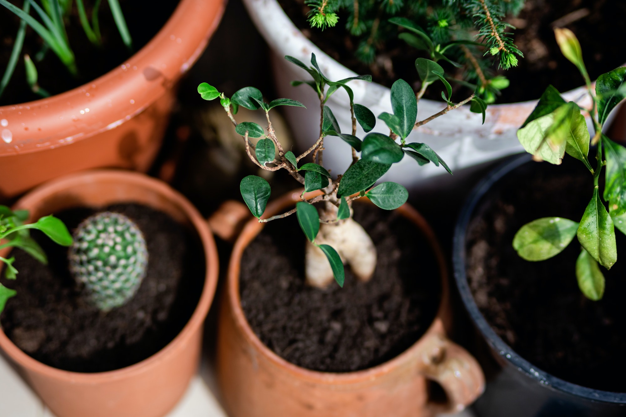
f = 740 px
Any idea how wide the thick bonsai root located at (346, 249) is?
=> Just about 4.2 centimeters.
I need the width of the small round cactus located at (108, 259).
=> roughly 4.6 centimeters
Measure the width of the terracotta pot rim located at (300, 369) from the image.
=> That'd be about 13.0 centimeters.
